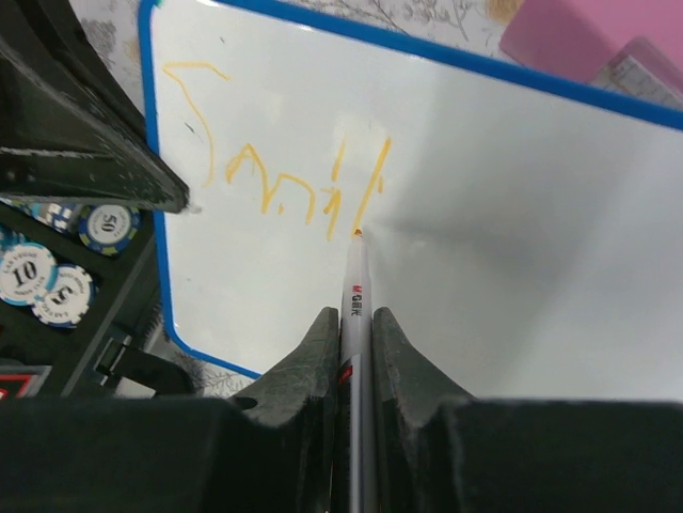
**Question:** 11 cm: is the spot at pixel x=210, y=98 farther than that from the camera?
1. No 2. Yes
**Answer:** 2

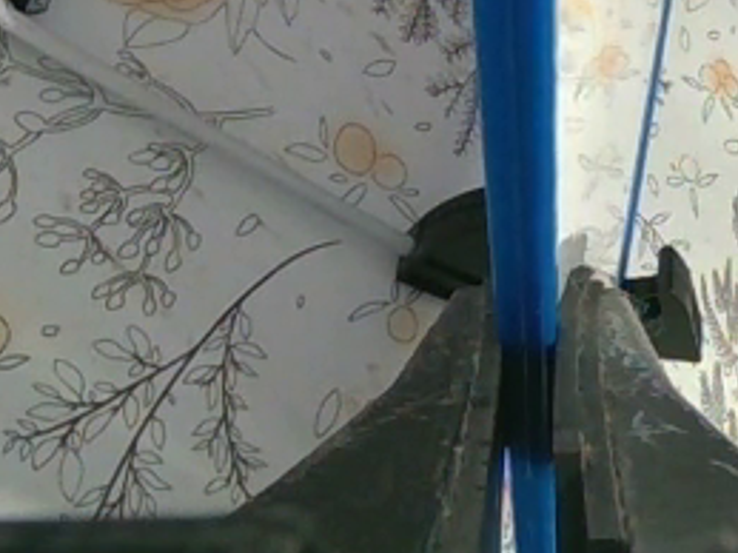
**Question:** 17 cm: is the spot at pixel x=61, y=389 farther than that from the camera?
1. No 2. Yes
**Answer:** 2

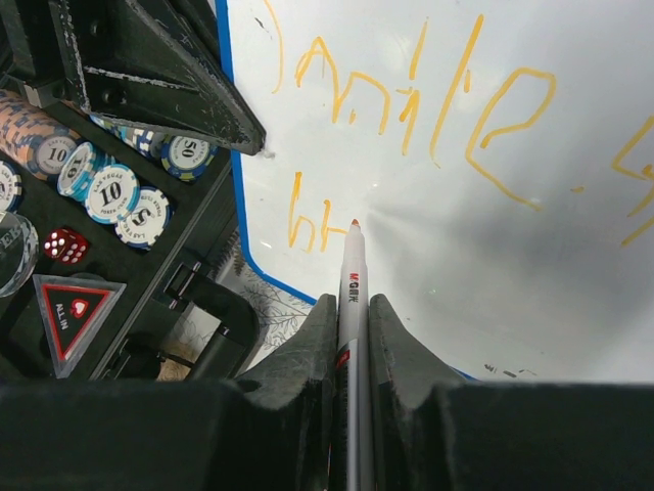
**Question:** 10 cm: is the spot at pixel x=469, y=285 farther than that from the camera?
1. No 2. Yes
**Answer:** 2

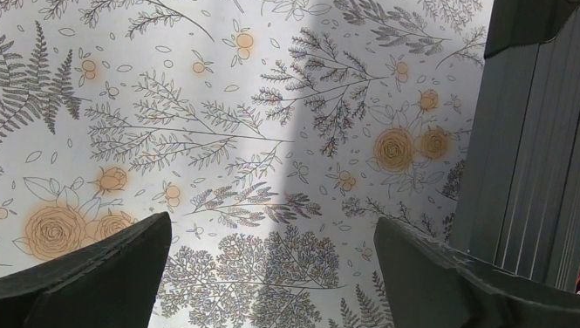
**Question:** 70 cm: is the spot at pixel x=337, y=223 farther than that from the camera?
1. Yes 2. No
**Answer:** 2

